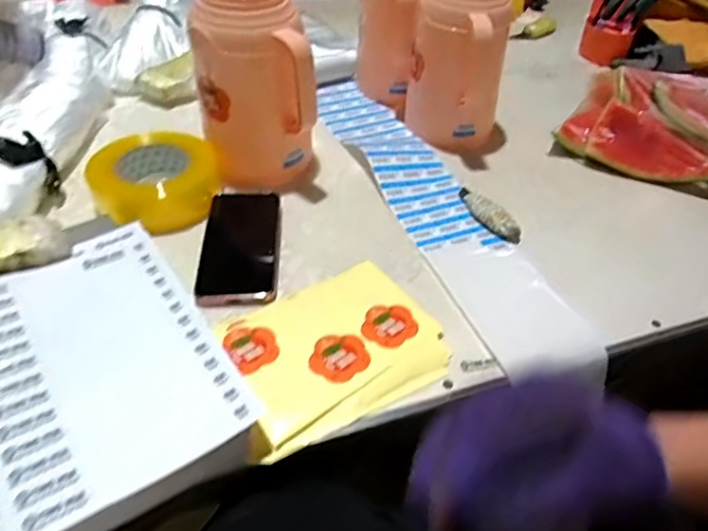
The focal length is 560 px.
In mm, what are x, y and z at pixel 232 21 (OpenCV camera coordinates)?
(-124, -256, 600)

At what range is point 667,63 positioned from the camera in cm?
92.8

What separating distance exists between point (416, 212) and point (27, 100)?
500mm

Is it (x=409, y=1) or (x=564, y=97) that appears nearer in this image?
(x=409, y=1)

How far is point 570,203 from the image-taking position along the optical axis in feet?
2.387

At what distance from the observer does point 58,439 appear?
1.437 feet

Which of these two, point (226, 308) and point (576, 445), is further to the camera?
point (226, 308)

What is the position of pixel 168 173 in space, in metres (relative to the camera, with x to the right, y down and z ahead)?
(-0.224, -0.115, 0.725)

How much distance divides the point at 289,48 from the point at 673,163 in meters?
0.526

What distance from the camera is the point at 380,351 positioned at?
53.5 centimetres

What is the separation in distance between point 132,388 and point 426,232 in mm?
349

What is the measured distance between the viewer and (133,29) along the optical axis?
0.904 metres

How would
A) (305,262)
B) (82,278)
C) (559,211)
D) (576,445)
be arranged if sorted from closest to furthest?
1. (576,445)
2. (82,278)
3. (305,262)
4. (559,211)

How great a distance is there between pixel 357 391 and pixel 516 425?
250mm

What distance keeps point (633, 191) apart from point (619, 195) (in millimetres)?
24

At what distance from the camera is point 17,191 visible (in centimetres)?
64.0

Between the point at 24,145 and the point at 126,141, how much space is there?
12.2cm

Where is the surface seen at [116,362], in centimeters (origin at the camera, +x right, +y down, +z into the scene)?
(-19.0, 7.8, 49.2)

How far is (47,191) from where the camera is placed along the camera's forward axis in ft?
2.222

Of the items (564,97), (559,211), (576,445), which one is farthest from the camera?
(564,97)

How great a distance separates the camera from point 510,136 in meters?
0.809

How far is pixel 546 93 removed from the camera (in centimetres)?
89.3

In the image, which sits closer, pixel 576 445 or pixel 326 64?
pixel 576 445
